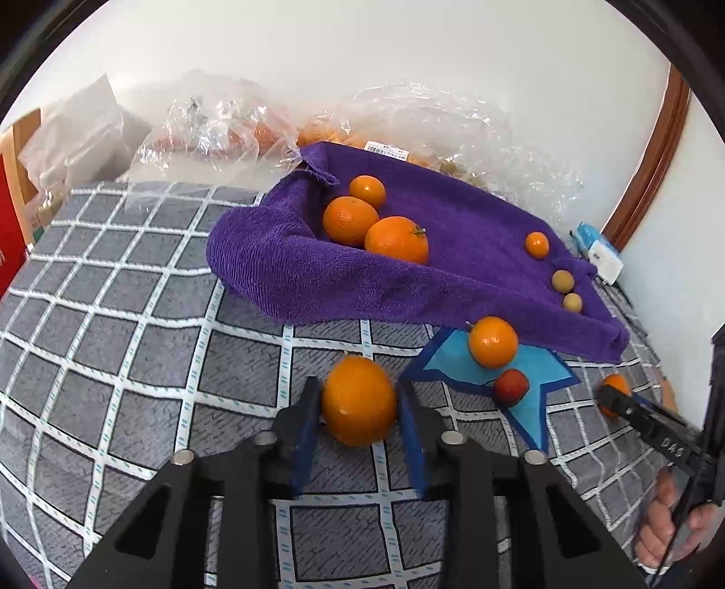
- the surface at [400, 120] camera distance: 321 millimetres.
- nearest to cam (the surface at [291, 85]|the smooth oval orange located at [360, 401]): The smooth oval orange located at [360, 401].
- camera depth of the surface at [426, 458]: 70 millimetres.
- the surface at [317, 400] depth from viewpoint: 102 millimetres.
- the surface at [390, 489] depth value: 100 millimetres.
